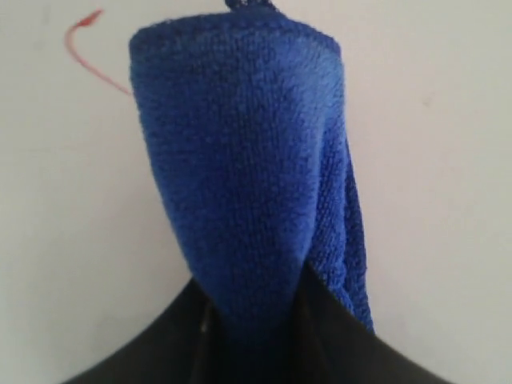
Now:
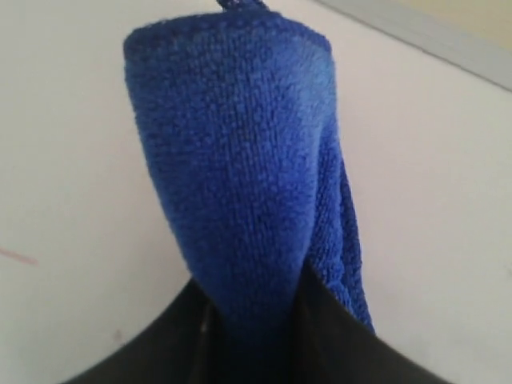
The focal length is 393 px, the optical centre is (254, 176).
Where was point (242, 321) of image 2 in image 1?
on the gripper
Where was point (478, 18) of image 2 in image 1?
out of view
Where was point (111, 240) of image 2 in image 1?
hidden
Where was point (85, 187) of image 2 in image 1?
hidden
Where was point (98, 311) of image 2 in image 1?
hidden
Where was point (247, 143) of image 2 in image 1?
moved
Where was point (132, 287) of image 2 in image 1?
hidden
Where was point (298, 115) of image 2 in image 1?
moved
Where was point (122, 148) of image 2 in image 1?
hidden
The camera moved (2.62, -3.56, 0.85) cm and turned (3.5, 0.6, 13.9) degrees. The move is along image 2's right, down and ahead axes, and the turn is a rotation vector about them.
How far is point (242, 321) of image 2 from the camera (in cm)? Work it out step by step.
Match in image 1: it moves with the camera, so can't triangulate
Depth ≈ 8.6 cm
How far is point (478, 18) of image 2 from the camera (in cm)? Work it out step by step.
Match in image 1: out of view, so can't triangulate
Depth ≈ 16.1 cm
